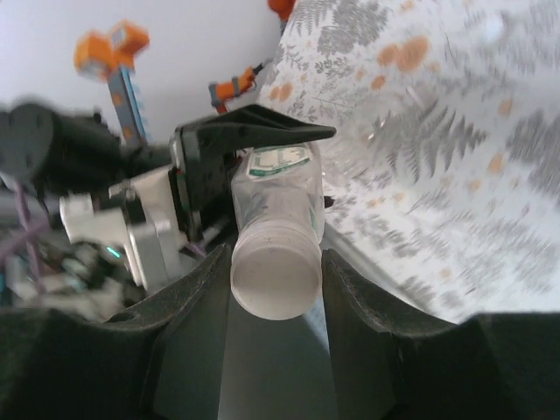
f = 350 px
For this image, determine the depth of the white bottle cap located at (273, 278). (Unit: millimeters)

140mm

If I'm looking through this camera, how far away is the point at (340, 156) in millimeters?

517mm

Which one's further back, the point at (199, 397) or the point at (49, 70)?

the point at (49, 70)

